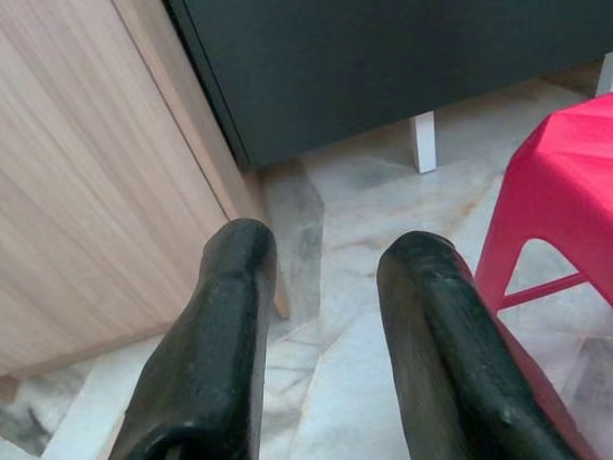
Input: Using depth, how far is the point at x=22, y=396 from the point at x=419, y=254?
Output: 0.961 meters
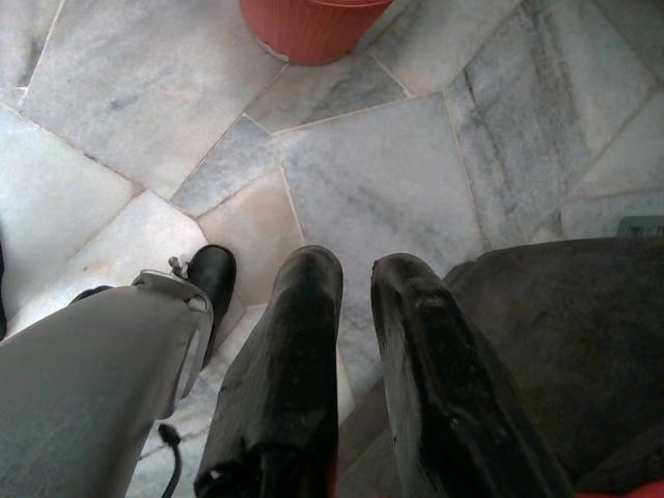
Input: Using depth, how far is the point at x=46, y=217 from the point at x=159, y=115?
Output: 0.216 meters
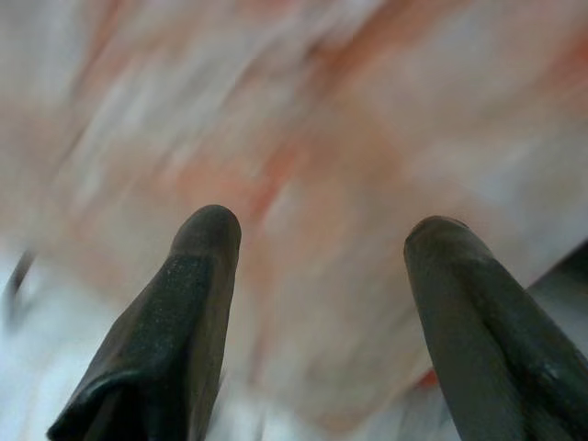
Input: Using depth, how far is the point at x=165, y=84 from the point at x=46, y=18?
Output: 0.087 meters
